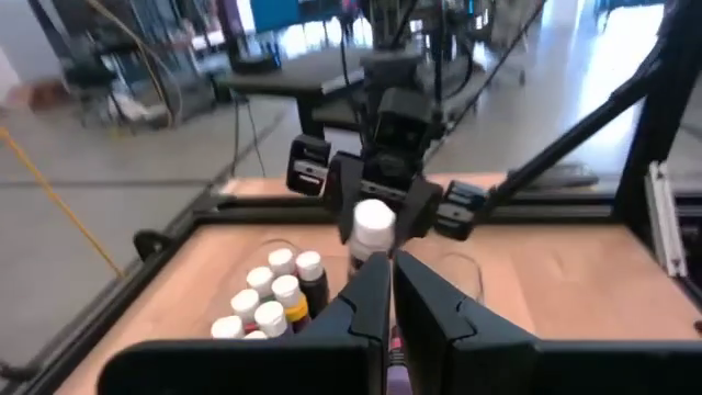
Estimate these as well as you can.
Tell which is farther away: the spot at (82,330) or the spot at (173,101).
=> It would be the spot at (173,101).
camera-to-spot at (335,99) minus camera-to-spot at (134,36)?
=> Approximately -273 centimetres.
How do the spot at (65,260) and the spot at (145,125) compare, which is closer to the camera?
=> The spot at (65,260) sits closer.
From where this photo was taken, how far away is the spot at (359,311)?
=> About 7 centimetres.
